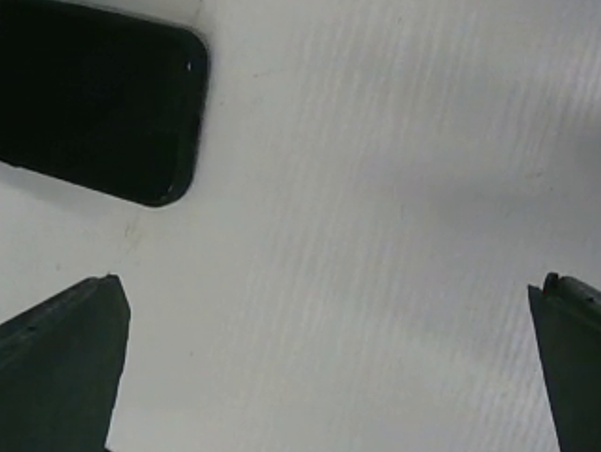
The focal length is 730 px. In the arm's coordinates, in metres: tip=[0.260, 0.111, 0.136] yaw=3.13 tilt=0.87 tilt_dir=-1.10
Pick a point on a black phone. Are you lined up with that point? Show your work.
Black phone: at (83, 96)
Going straight down, the gripper lands at: (493, 216)
Gap right in the image ≈ -0.176 m
Gap up in the image ≈ 0.041 m
Image right, in the arm's axes = (cos(yaw), sin(yaw)) = (cos(3.13), sin(3.13)) = (-1.000, 0.012)
Image up, in the arm's axes = (-sin(yaw), cos(yaw)) = (-0.012, -1.000)
Move = gap right * image right + gap up * image up = -0.176 * (-1.000, 0.012) + 0.041 * (-0.012, -1.000) = (0.176, -0.043) m
Goal = tip + move = (0.260, 0.111) + (0.176, -0.043) = (0.436, 0.068) m
Distance to move = sqrt(0.176^2 + (-0.043)^2) = 0.181 m
Lined up (within 0.02 m)? 0.181 >= 0.02, so no
